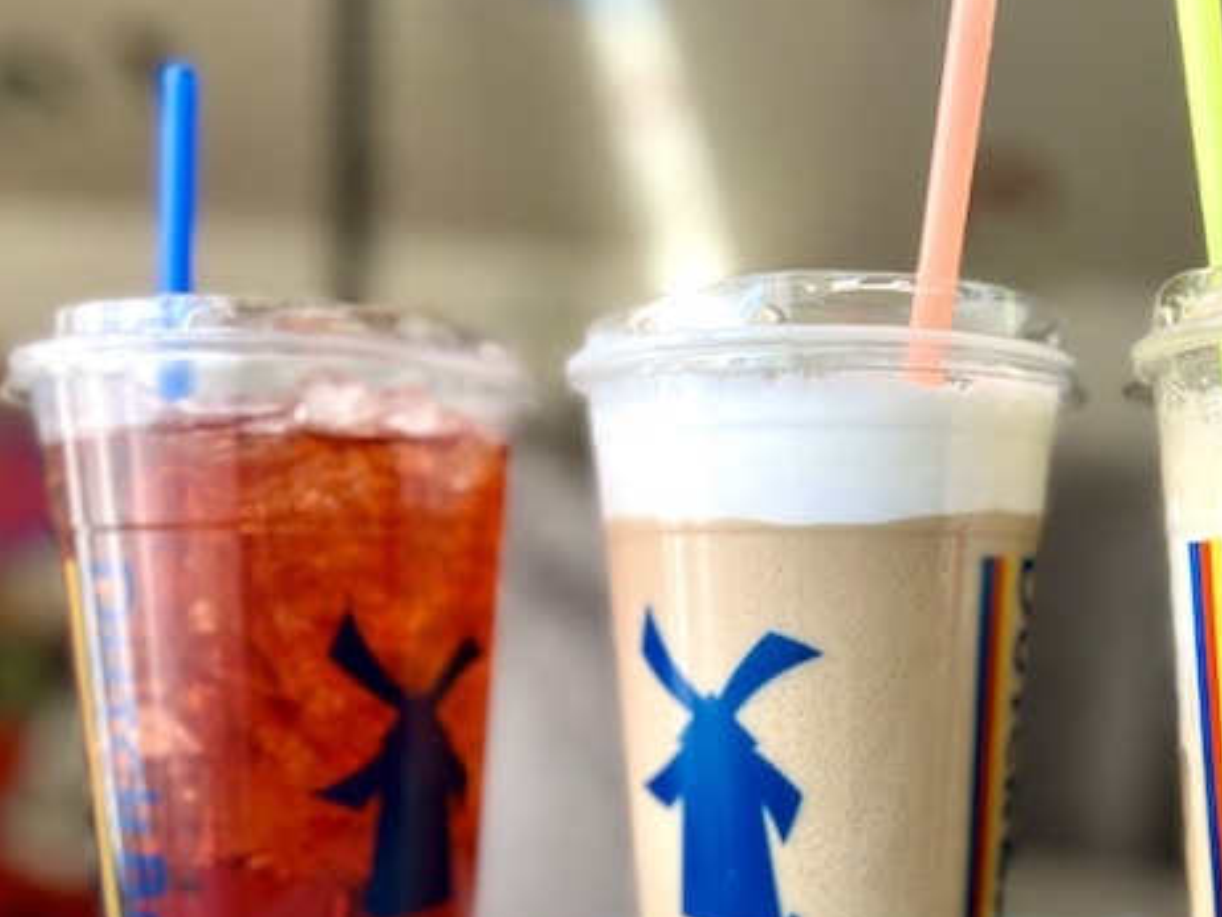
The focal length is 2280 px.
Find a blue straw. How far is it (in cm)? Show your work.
Location: (178, 173)
Endpoints: (176, 292), (181, 62)
Span in pixels = sqrt((181 - 176)^2 + (292 - 62)^2) = 230 px
Real span ≈ 4.5 cm
Depth = focal length * real span / span in pixels = 2280 * 4.5 / 230 = 44.6 cm
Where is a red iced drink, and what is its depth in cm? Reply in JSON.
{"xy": [287, 751], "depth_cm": 44.1}
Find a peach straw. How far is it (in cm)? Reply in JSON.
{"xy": [950, 168], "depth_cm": 41.7}
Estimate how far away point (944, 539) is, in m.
0.422
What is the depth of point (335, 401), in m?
0.443
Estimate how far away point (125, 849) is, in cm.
44.9
